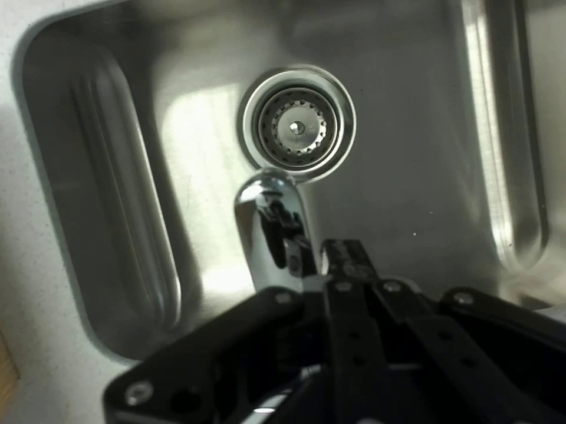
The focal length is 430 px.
Q1. Is it point (62, 270) or point (148, 174) that's farther from the camera? Reply in plain English.
A1. Point (148, 174) is more distant.

Q2. Is it point (66, 89) or point (126, 382) that's farther from the camera? Reply in plain English.
A2. Point (66, 89) is more distant.

Q3. Is it point (207, 306) or point (175, 353) that's farther from the camera? Reply in plain English.
A3. Point (207, 306) is more distant.

Q4. How far does point (477, 36) lie from the point of view of this shot? Answer in inches. Reply in plain English.
A4. I'd say 15.9 inches.

Q5. Can you estimate how far point (126, 382) is from point (207, 306)? Answer in inches. Reply in plain English.
A5. Best guess: 15.5 inches.

